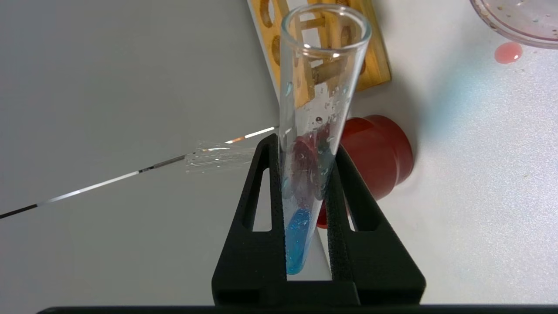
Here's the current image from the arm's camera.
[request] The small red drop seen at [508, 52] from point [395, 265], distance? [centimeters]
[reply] roughly 16.2cm
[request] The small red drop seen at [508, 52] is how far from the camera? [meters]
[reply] roughly 0.160m
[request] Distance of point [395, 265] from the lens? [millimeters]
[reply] roughly 69mm
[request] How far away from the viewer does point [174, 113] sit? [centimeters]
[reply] roughly 38.1cm
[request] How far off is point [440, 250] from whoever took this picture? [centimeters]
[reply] roughly 25.0cm
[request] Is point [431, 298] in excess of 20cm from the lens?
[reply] yes
